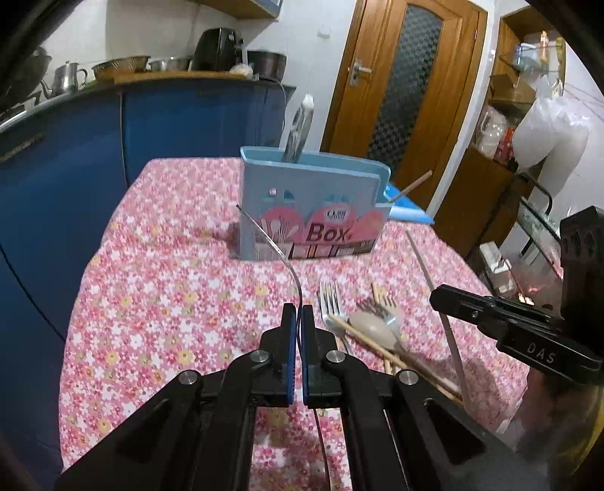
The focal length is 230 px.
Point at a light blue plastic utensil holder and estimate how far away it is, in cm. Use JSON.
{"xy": [325, 205], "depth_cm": 23.7}
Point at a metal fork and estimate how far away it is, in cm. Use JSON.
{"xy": [330, 304], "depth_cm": 23.1}
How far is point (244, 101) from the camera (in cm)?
86.0
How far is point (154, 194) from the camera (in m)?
0.320
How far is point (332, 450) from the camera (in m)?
0.121
